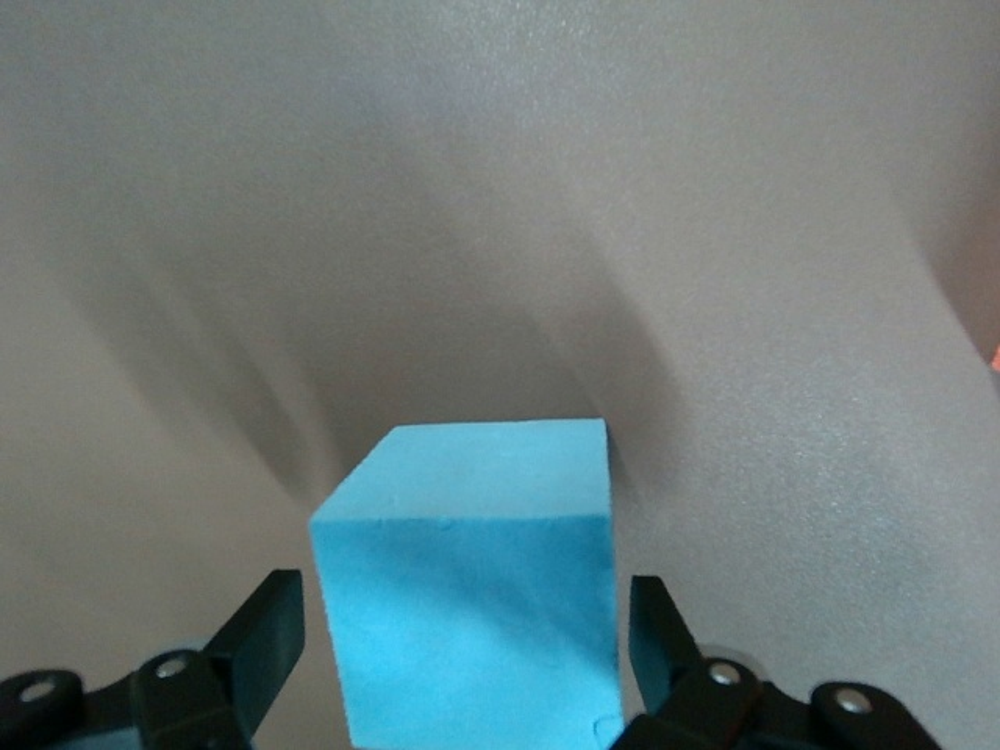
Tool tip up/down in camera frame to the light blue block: up
